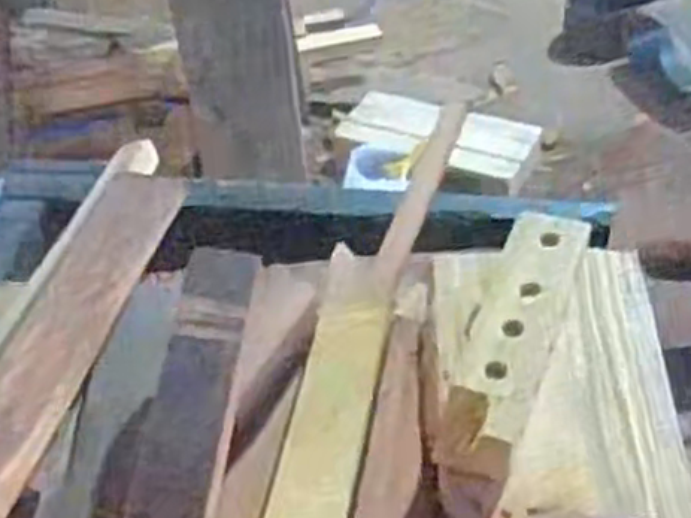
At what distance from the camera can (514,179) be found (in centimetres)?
187.4

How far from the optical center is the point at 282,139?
68.77 inches

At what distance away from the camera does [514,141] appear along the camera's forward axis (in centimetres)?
190.8

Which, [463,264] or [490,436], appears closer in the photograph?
[490,436]

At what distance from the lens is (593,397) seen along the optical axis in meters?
0.57

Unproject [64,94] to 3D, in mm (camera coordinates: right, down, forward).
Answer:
(-538, -309, 2075)

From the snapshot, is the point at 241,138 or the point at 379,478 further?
the point at 241,138

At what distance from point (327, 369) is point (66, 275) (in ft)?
0.56

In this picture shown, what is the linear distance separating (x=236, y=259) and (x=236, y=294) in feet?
0.09

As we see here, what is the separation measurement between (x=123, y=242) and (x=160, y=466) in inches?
8.25

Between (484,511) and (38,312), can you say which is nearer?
(484,511)

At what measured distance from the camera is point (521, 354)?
557 mm

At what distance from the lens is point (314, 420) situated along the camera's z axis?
58.4cm

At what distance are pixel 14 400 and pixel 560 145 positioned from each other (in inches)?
67.30

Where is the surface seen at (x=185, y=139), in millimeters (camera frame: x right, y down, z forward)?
(-281, -205, 1899)

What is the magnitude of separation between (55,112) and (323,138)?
51.6 centimetres

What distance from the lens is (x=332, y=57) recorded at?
2203 millimetres

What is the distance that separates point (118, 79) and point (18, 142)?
0.24m

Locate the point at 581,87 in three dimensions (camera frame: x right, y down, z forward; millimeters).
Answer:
(462, -330, 2137)

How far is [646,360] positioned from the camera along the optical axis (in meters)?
0.59

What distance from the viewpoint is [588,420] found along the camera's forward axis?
55.7 cm

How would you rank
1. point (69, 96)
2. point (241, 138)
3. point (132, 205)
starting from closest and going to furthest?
1. point (132, 205)
2. point (241, 138)
3. point (69, 96)

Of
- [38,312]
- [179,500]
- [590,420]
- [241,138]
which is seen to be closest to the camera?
[179,500]
